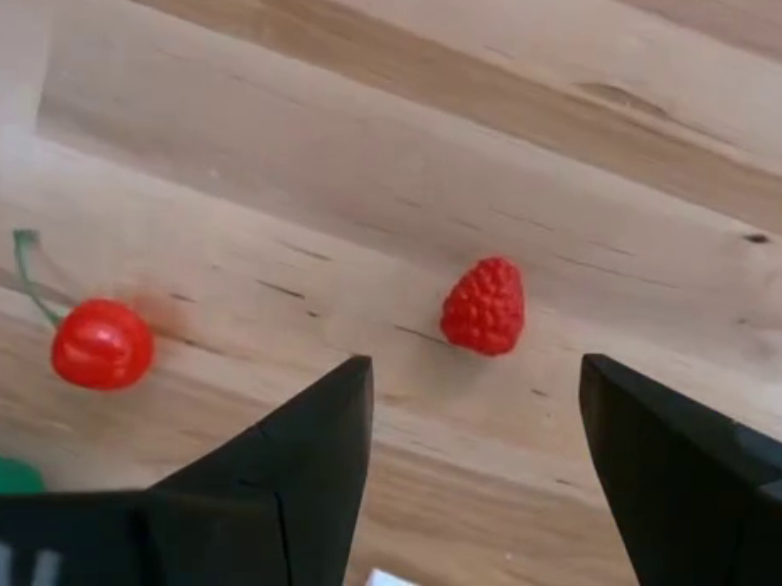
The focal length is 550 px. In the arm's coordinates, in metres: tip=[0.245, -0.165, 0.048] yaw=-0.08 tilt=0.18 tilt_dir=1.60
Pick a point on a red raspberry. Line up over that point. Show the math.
Red raspberry: pixel (482, 319)
Going straight down, the gripper lands at: (474, 326)
Error right in the picture ~ 0.002 m
Error up in the picture ~ 0.002 m
Picture right, in the arm's axes = (cos(yaw), sin(yaw)) = (cos(-0.08), sin(-0.08)) = (0.997, -0.080)
Picture up, in the arm's axes = (-sin(yaw), cos(yaw)) = (0.080, 0.997)
Move = error right * picture right + error up * picture up = 0.002 * (0.997, -0.080) + 0.002 * (0.080, 0.997) = (0.002, 0.002) m
Target = tip + move = (0.245, -0.165) + (0.002, 0.002) = (0.247, -0.163) m
Length of the move = sqrt(0.002**2 + 0.002**2) = 0.003 m
Lined up before moving (within 0.02 m)? 0.003 < 0.02, so yes
